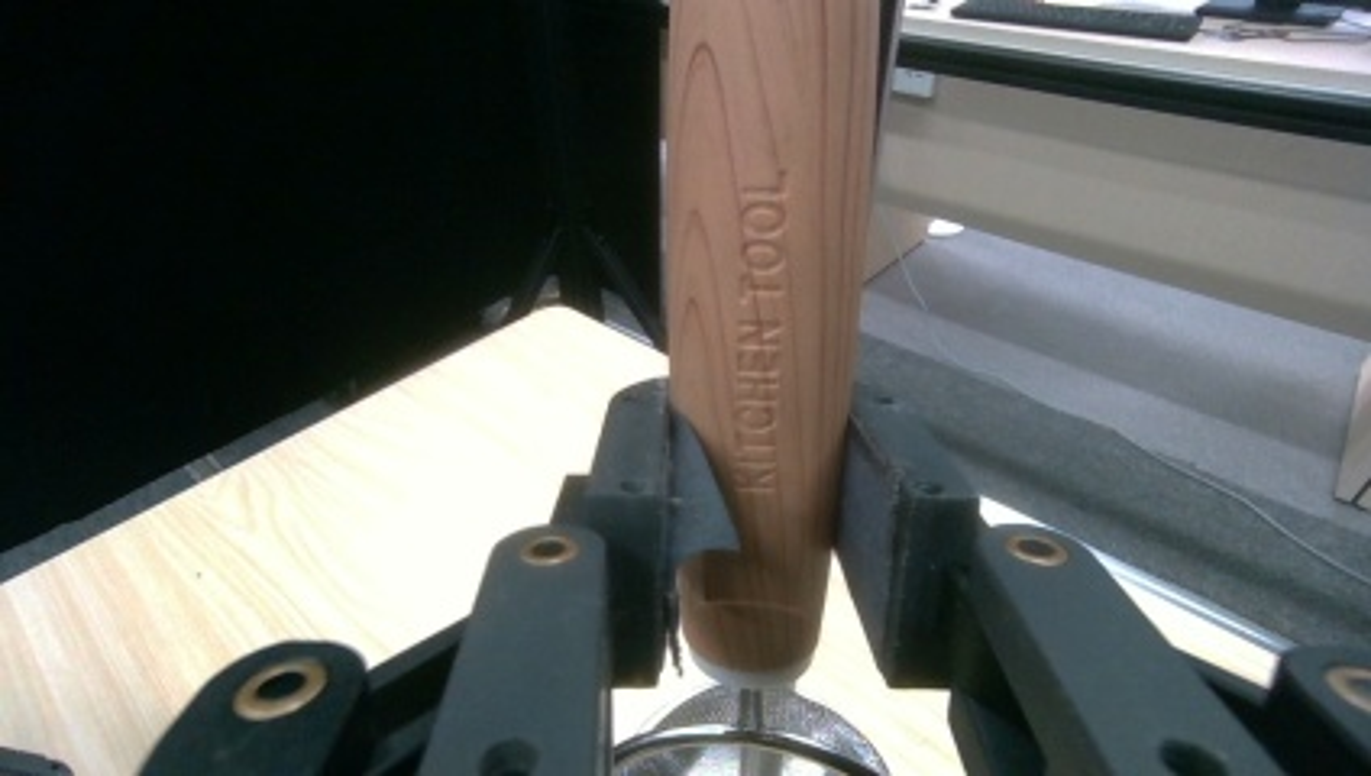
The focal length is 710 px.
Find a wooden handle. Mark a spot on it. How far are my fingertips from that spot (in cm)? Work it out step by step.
Where the fingertips would meet: at (740, 428), depth ≈ 11.2 cm
Wooden handle: at (774, 56), depth ≈ 7.4 cm
Ahead = object depth − fingertip depth = 7.4 − 11.2 = -3.8 cm
Right of the fingertips ≈ 0.1 cm
Down from the fingertips ≈ -4.2 cm
Total distance = √(ahead² + right² + down²) = √((-3.8)² + 0.1² + (-4.2)²) = 5.7 cm
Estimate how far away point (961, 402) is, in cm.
162.8
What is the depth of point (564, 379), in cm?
62.4
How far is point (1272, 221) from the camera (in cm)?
124.1
